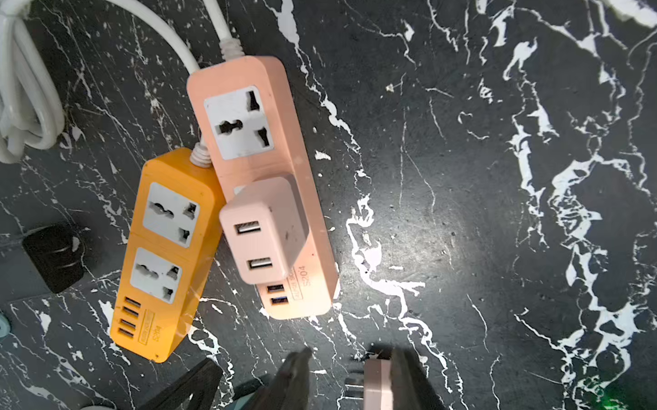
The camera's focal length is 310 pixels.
Need the closer of the spot at 552,77 and the spot at 554,219 to the camera.
the spot at 552,77
For this photo, is the spot at 223,73 or the spot at 633,325 closer to the camera?
the spot at 223,73
Judging from the image, how far is the spot at 552,77 from the spot at 9,389?
568 millimeters
Relative to the camera, is the spot at 9,389 nearer than the spot at 492,53? Reply YES or NO.
NO
Can you measure the spot at 633,325 to the spot at 492,53?
210 millimeters
